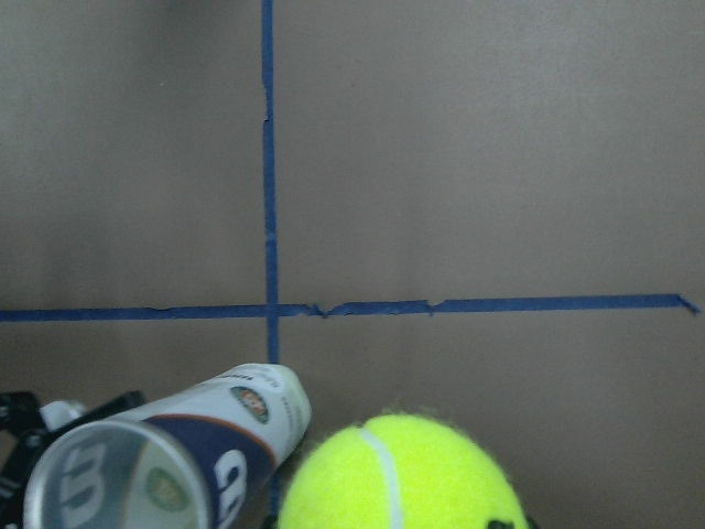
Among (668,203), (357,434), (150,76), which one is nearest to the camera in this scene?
(357,434)

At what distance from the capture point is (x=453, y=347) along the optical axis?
0.39 m

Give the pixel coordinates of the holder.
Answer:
[165, 462]

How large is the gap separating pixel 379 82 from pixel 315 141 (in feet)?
0.24

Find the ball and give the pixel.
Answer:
(397, 473)

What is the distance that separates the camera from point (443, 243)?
400 millimetres

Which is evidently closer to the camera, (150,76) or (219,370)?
(219,370)

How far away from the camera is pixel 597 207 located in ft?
1.26

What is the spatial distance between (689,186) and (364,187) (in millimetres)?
243

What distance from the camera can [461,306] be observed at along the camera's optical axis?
1.290 ft

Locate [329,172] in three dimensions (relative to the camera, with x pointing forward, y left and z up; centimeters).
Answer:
(42.1, 2.0, 7.5)

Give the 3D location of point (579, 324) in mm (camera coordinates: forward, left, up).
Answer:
(379, -168, -46)

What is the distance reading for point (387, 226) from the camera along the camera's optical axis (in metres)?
0.41

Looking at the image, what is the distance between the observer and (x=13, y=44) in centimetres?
48.2

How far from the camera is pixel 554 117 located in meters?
0.40

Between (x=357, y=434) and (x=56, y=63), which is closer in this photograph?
(x=357, y=434)

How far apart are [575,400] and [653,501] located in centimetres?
8.5

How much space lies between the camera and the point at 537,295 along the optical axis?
1.265ft

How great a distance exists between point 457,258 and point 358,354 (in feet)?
0.35
